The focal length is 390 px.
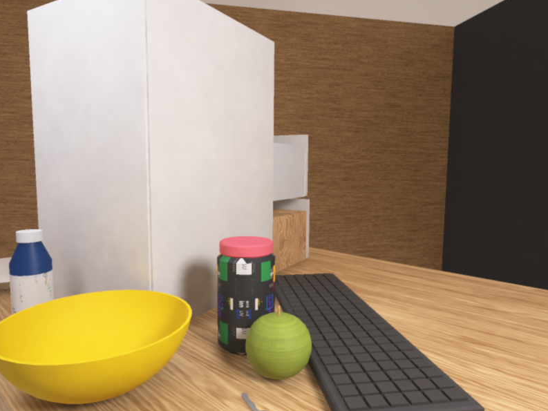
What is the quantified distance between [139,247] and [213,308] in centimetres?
17.1

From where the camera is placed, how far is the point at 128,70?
0.48 m

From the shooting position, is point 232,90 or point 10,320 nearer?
point 10,320

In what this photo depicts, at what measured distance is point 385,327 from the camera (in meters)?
0.50

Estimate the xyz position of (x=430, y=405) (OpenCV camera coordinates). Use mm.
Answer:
(137, 176, 342)

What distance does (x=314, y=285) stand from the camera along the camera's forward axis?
2.220 feet

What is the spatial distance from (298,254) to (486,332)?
1.410ft

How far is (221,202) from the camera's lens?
612 mm

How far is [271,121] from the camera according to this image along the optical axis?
72.8cm

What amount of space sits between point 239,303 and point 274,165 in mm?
378

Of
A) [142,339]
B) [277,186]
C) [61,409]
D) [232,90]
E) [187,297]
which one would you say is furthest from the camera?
[277,186]

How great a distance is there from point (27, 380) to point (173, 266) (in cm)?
23.0

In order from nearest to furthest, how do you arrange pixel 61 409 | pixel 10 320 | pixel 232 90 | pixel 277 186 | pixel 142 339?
1. pixel 61 409
2. pixel 10 320
3. pixel 142 339
4. pixel 232 90
5. pixel 277 186

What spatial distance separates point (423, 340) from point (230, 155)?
1.272ft

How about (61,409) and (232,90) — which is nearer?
(61,409)

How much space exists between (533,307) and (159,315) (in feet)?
1.89

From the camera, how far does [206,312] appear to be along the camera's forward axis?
0.59 meters

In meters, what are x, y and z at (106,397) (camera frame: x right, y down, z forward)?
(-0.150, 0.171, 0.345)

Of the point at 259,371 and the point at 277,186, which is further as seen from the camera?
the point at 277,186

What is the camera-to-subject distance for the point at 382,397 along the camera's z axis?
347mm

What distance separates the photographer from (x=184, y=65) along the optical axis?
0.53 meters

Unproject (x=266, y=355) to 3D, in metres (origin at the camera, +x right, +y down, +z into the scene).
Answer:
(-0.008, 0.148, 0.382)

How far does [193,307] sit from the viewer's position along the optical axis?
569mm
